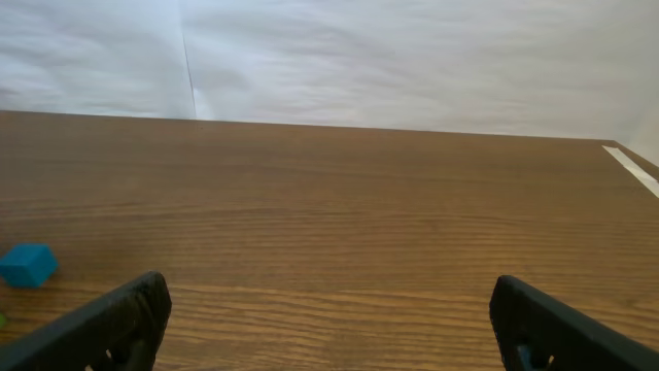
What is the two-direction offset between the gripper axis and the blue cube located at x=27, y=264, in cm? left 26.3 / down 12.0
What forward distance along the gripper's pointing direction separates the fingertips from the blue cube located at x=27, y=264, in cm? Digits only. 14.5
